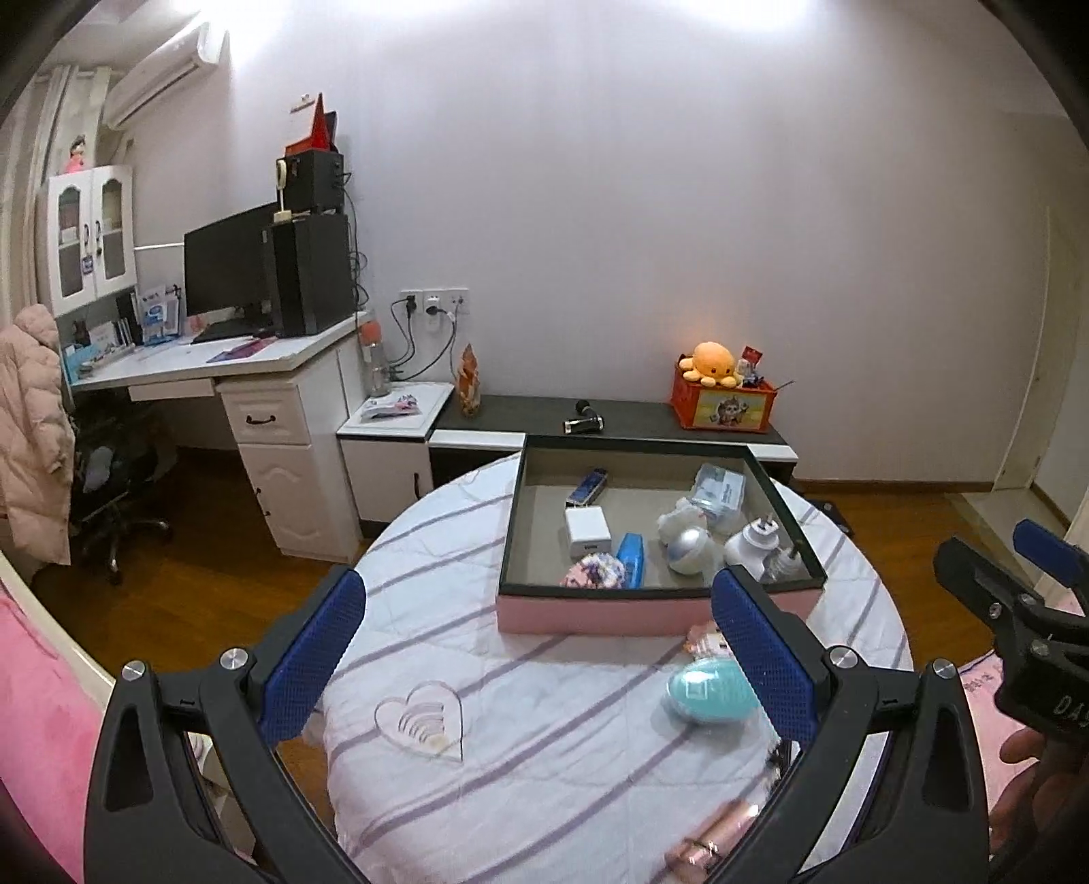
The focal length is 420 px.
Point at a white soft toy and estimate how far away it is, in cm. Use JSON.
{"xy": [686, 517], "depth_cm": 37.4}
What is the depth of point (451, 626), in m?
0.32
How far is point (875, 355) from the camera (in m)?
1.34
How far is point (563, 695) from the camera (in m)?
0.27
